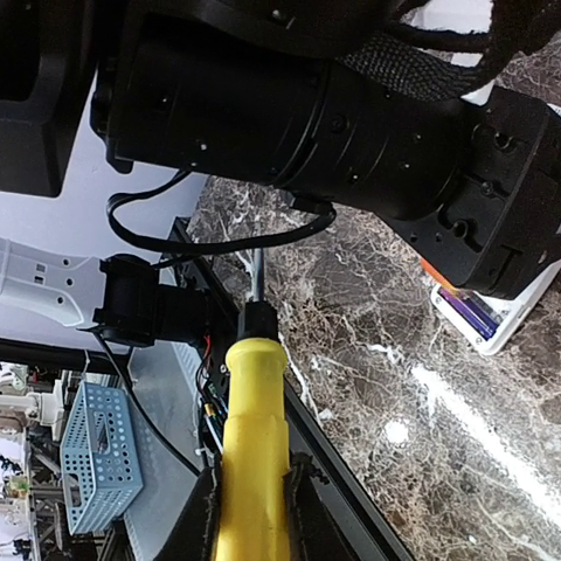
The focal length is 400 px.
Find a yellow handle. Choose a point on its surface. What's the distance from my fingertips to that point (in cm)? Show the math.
Where the fingertips would meet: at (254, 484), depth ≈ 9.4 cm
Yellow handle: at (253, 534), depth ≈ 6.4 cm
Ahead = object depth − fingertip depth = 6.4 − 9.4 = -3.0 cm
Right of the fingertips ≈ 0.0 cm
Down from the fingertips ≈ -0.5 cm
Distance = √(ahead² + right² + down²) = √((-3.0)² + 0.0² + (-0.5)²) = 3.0 cm
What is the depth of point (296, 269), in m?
0.351
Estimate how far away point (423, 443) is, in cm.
21.6
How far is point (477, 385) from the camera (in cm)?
19.6
